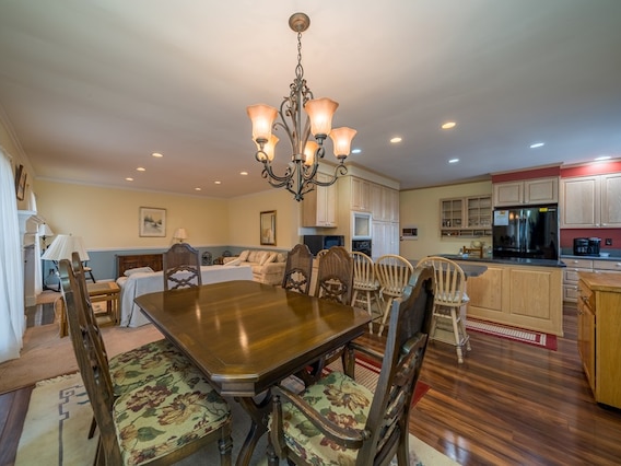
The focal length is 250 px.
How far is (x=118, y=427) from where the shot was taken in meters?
1.02

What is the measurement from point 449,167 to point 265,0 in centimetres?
449

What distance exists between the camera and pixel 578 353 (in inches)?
110

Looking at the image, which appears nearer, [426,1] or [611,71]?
[426,1]

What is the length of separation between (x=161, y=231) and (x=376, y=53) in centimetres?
710

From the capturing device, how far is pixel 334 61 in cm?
183

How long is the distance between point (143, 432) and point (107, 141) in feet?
12.1

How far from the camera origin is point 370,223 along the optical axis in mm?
5101

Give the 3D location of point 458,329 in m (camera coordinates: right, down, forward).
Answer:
(1.60, 1.06, 2.83)

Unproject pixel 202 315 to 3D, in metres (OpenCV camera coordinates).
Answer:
(-0.70, 0.53, 1.55)

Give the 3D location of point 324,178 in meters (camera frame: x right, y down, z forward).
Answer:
(0.23, -0.99, 4.57)

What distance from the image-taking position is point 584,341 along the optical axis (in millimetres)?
2368

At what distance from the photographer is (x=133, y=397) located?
1.16 metres

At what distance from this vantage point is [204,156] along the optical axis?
3.95m

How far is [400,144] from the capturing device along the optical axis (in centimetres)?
358

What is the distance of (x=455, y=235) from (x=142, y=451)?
22.0 feet

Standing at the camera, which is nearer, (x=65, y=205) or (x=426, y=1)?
(x=426, y=1)

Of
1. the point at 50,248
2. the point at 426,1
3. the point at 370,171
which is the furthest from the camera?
the point at 370,171

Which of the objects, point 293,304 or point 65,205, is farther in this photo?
point 65,205

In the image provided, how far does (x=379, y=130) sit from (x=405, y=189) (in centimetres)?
416

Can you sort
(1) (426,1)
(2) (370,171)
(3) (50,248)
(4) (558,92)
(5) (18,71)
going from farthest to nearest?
1. (2) (370,171)
2. (3) (50,248)
3. (4) (558,92)
4. (5) (18,71)
5. (1) (426,1)

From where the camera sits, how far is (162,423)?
1031mm

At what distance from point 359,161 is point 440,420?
3.63 m
